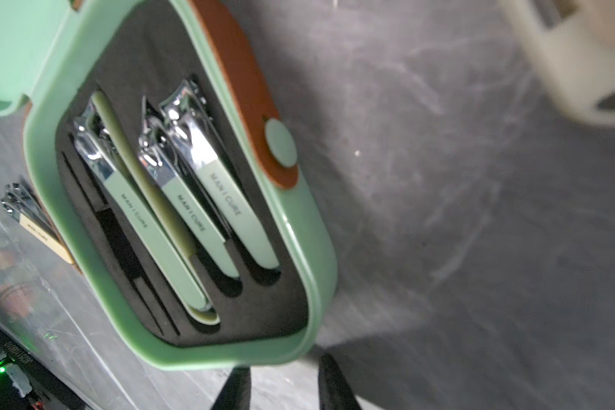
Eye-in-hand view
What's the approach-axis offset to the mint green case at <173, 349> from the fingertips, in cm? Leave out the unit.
1.6
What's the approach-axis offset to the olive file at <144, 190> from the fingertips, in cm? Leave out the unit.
1.9
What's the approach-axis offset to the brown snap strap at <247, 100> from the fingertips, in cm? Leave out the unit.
0.7
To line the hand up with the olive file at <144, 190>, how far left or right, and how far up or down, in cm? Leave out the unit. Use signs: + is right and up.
(-4.2, +6.0)
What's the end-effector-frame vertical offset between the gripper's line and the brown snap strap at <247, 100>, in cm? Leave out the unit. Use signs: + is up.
+8.5
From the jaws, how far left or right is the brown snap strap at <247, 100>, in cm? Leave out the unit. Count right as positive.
-0.6
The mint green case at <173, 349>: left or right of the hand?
left
